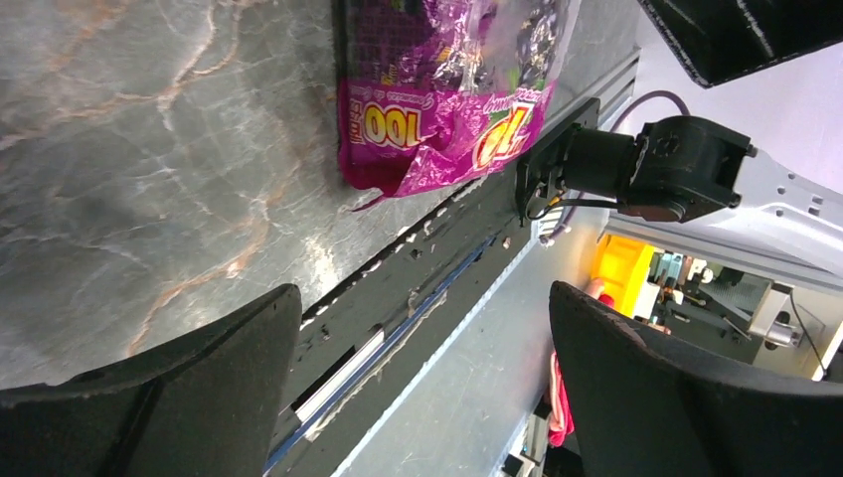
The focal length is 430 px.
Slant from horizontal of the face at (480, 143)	14 deg
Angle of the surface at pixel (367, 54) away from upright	4 deg
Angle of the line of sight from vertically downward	58 deg
